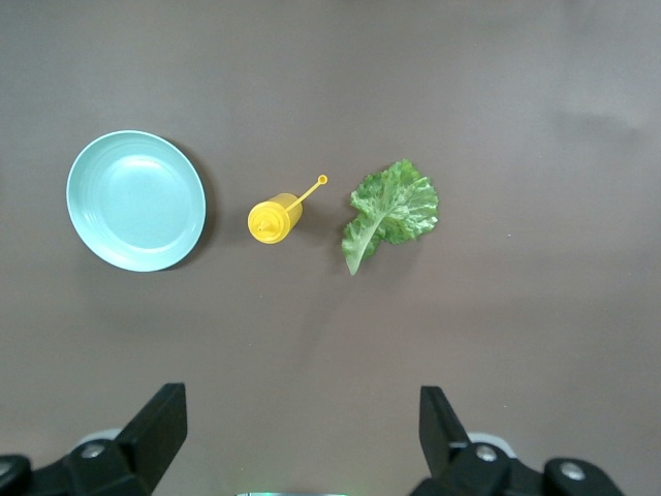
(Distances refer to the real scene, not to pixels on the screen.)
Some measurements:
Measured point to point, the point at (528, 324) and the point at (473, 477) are 58.7 cm apart.
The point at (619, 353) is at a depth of 62.0 cm.
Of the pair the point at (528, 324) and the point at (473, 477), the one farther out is the point at (528, 324).
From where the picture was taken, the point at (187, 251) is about 57.2 cm away.
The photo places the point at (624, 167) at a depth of 56.2 cm.
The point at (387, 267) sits 59.9 cm from the camera.
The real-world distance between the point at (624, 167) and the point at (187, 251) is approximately 63.4 cm.
